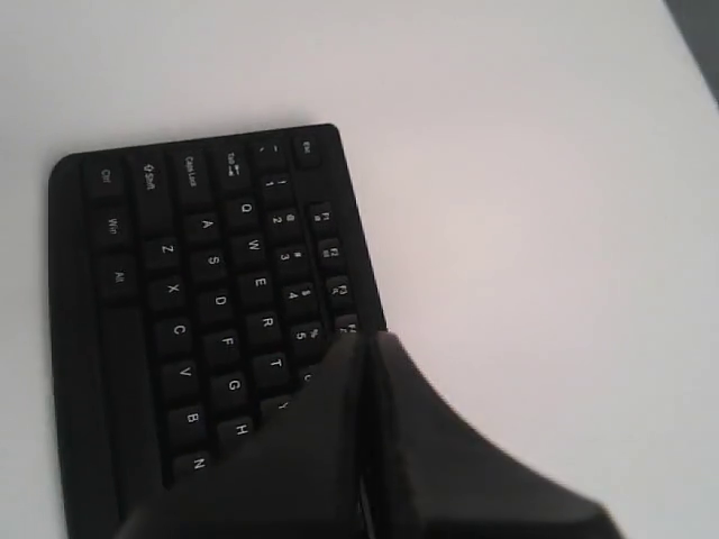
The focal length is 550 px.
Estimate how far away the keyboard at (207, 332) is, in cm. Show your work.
Real span ≈ 14.5 cm
Edge pixels: (51, 351), (381, 311)
Span in the image = √((381 - 51)² + (351 - 311)²) = 332 px
Depth = focal length · real span / span in the image = 550 · 14.5 / 332 = 24.0 cm
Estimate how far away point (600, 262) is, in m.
0.311
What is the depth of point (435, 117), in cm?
32.0
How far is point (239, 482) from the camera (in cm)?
6.1
